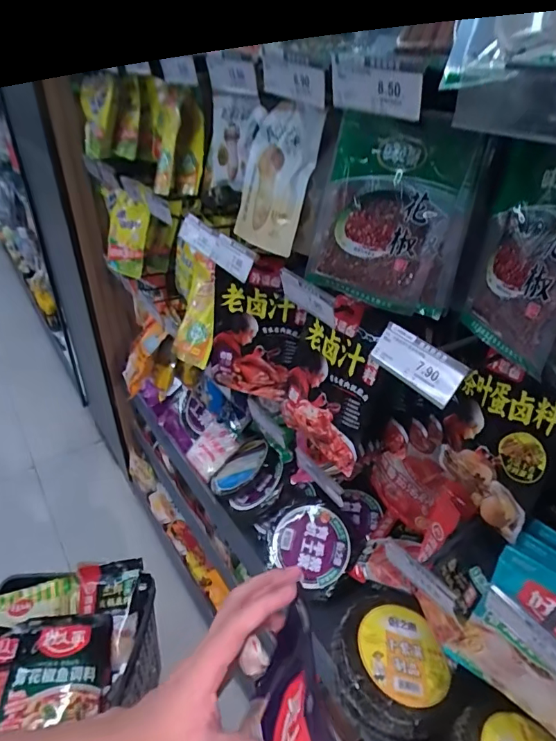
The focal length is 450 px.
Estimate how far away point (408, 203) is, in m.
0.457
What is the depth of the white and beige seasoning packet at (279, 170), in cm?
63.0
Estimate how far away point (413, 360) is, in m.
0.426
